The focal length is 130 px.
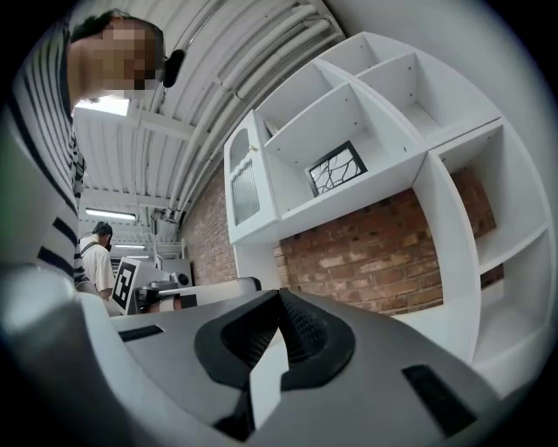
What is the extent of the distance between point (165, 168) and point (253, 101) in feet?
6.533

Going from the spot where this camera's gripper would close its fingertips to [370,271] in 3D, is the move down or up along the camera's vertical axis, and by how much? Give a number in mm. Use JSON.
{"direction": "down", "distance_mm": 145}

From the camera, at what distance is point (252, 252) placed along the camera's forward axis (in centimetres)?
61.8

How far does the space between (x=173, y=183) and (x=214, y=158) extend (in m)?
1.519

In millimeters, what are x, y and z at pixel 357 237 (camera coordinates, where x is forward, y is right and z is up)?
(509, 334, -60)

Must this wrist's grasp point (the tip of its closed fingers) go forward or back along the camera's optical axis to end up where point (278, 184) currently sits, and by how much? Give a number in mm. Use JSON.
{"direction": "forward", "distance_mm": 361}

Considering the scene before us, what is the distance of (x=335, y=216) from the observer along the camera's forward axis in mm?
498

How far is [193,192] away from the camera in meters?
2.114

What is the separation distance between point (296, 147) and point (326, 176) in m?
0.275

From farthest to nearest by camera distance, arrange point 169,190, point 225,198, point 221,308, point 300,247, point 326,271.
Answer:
point 169,190, point 225,198, point 300,247, point 326,271, point 221,308

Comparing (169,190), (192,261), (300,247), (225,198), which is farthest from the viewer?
(169,190)

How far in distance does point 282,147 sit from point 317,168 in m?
0.243

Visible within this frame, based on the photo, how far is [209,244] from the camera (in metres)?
1.598

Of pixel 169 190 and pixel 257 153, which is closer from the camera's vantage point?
pixel 257 153

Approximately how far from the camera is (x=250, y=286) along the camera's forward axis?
4.62 inches

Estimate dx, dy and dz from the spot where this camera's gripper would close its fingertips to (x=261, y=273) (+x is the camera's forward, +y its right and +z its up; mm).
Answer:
(505, -81, -194)

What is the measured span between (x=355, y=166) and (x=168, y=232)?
191.26 inches

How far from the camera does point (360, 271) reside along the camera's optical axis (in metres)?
0.487

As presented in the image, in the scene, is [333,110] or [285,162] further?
[285,162]

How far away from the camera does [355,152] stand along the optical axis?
0.922 feet

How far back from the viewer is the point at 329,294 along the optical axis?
1.852 feet

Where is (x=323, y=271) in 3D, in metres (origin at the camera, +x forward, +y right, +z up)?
(0.597, 0.216, -0.233)

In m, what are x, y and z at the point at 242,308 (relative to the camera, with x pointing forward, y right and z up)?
(0.071, -0.022, -0.053)

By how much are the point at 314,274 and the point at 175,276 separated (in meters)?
0.606

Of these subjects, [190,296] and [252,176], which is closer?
[190,296]

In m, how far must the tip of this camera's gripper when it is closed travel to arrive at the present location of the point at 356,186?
0.283

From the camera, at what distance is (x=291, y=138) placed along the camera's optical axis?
0.469m
